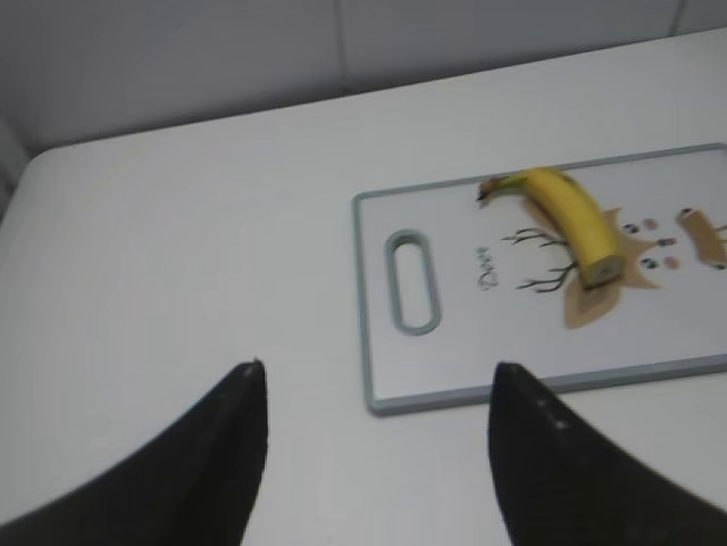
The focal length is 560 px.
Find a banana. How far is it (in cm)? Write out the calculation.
Pixel: (576, 213)
Endpoints: (509, 176), (623, 269)
Size in the image = sqrt((623 - 509)^2 + (269 - 176)^2) = 147 px
Physical size: about 13.2 cm
Depth = focal length * physical size / size in the image = 560 * 13.2 / 147 = 50.3 cm
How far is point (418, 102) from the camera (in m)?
0.653
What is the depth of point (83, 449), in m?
0.425
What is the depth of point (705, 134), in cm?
55.8
